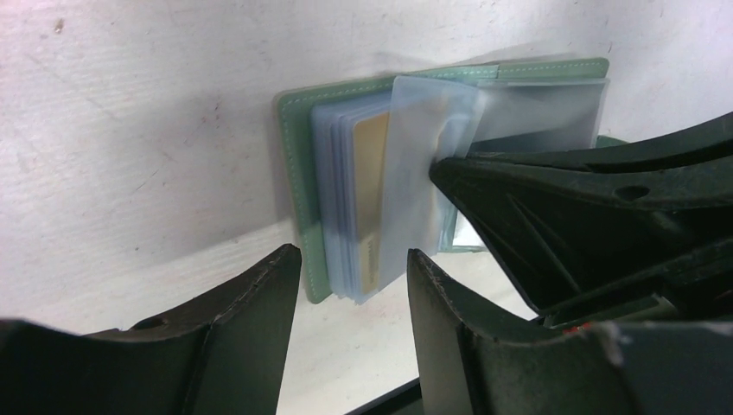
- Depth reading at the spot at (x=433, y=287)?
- Its depth is about 9.9 cm.
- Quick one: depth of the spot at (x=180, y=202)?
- About 14.4 cm from the camera.
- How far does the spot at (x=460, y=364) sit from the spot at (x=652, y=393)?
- Around 3.7 cm, point to point.
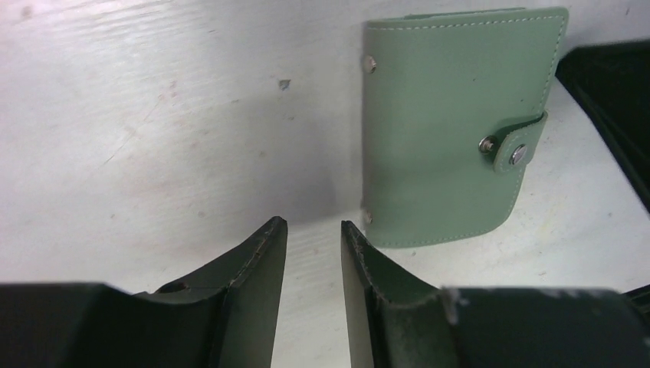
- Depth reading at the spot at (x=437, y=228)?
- Its depth is about 17.0 cm.
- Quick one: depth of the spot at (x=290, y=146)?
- About 14.8 cm from the camera.
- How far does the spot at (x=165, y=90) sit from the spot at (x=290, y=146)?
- Around 5.4 cm, point to point.
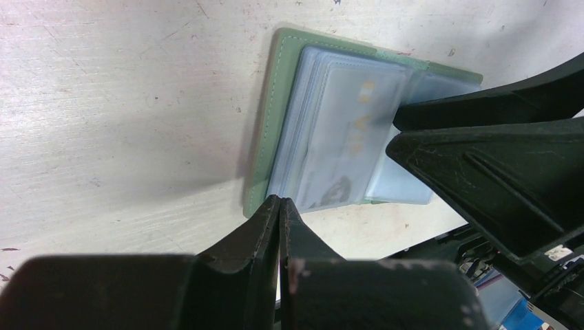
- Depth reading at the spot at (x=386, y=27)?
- Its depth is about 15.6 cm.
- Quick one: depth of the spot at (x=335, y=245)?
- About 24.4 cm from the camera.
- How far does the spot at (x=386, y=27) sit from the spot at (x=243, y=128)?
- Around 9.2 cm, point to point.
